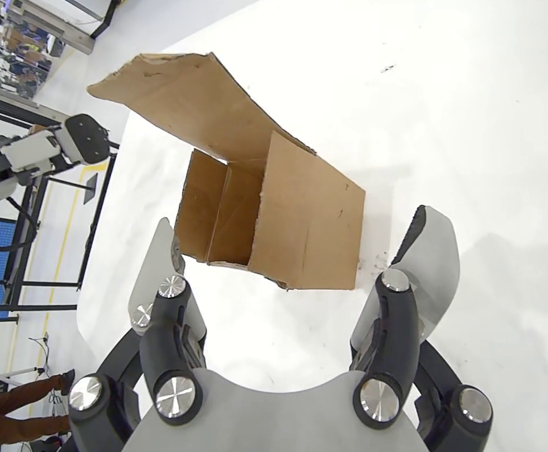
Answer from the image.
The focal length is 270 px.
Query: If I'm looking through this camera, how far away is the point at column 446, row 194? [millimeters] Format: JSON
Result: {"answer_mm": 177}
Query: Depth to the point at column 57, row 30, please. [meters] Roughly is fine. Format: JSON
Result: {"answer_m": 3.12}
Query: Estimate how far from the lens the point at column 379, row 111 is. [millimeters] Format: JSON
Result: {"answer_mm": 220}
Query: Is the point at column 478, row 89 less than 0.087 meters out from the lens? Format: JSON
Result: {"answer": false}
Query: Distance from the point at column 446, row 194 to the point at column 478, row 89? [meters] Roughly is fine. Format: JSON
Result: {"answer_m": 0.08}
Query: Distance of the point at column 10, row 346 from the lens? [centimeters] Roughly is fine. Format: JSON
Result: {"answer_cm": 296}
